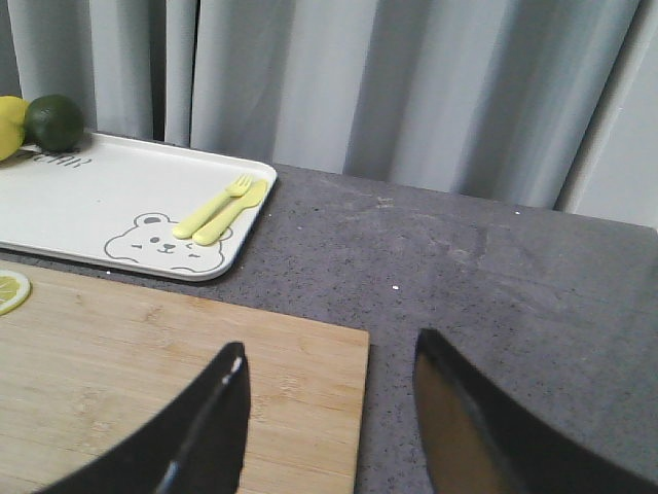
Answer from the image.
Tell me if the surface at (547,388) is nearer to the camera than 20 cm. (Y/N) N
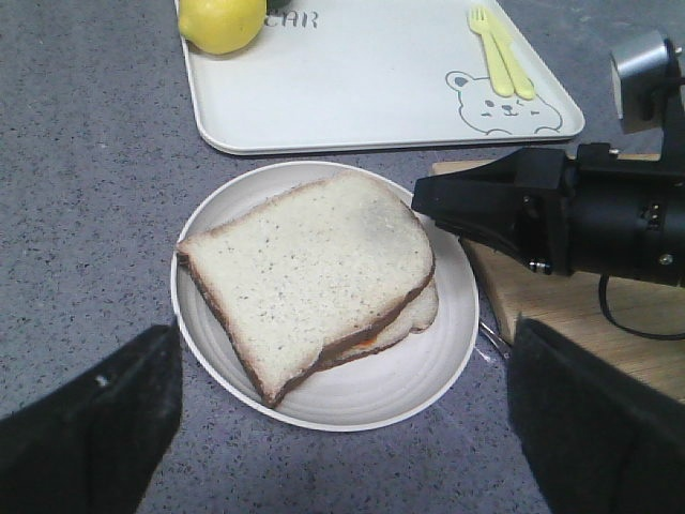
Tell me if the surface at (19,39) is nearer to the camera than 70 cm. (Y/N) Y
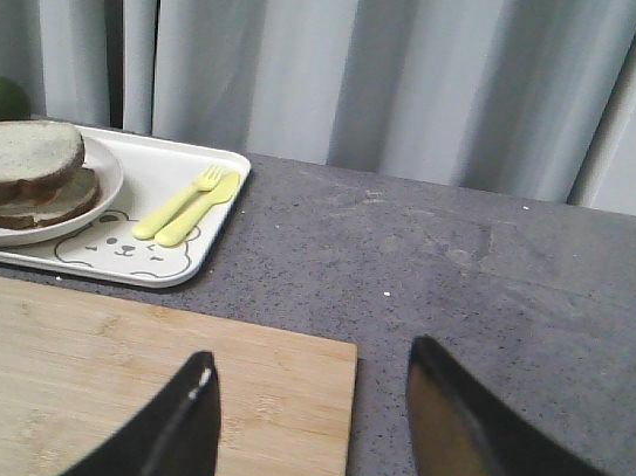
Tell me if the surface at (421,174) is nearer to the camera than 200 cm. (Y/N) Y
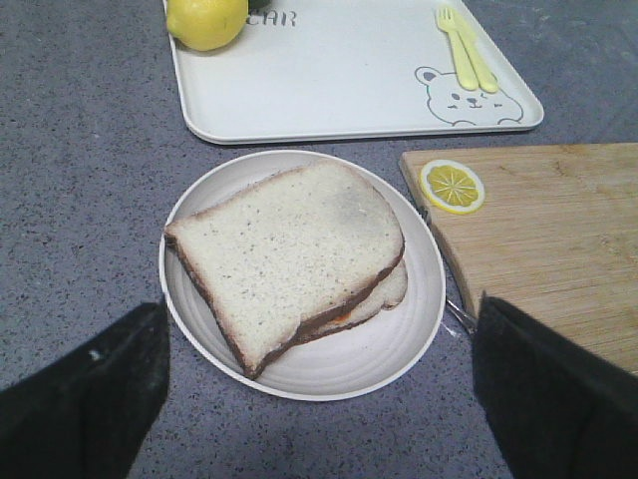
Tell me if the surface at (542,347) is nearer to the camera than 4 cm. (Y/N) N
